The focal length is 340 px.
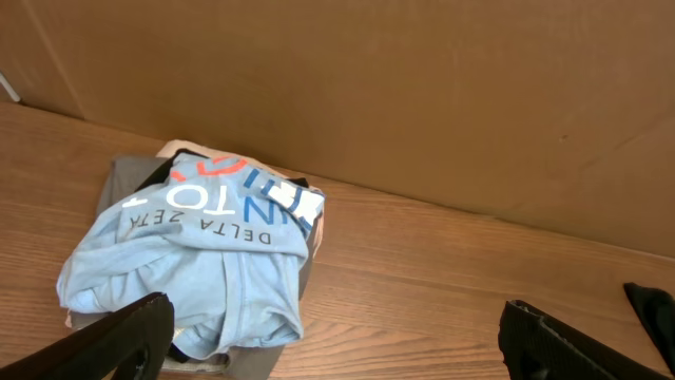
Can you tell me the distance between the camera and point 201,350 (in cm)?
33.7

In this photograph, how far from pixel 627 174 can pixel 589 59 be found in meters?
0.307

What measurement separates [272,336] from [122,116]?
0.418 meters

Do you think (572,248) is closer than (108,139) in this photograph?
No

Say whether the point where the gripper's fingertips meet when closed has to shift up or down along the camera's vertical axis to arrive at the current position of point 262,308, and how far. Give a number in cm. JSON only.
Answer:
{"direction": "down", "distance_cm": 8.2}

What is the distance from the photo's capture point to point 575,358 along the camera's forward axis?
0.066m

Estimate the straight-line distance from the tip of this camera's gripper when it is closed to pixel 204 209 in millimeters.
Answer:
280

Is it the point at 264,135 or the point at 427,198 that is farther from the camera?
the point at 427,198

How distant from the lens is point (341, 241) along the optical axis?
59.7 cm

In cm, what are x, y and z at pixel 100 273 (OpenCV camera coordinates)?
(-22.3, 7.8, 31.8)

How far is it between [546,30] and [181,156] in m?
0.438

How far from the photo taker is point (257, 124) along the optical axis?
529 millimetres

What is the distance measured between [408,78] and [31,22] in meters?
0.459

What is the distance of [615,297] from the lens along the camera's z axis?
73.1 centimetres

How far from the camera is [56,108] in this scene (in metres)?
0.533

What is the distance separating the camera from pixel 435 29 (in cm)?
37.2

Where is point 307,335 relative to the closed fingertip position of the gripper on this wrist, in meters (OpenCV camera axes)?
(-0.046, 0.180, 0.411)

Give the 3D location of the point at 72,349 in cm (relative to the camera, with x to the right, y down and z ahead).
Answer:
(-4.9, 2.9, 6.2)

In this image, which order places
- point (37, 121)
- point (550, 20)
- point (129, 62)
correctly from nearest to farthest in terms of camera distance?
point (550, 20) < point (129, 62) < point (37, 121)

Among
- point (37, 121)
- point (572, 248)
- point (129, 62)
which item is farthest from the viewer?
point (572, 248)

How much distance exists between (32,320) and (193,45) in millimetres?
391

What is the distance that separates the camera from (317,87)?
45.7 centimetres

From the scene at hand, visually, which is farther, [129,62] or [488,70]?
[129,62]

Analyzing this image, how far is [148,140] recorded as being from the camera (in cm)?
57.5

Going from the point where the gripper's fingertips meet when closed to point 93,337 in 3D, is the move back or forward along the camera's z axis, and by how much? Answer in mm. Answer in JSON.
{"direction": "back", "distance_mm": 28}

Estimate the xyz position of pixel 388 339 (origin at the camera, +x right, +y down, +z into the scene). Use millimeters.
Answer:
(79, 235, 540)

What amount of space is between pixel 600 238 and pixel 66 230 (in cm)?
104.9
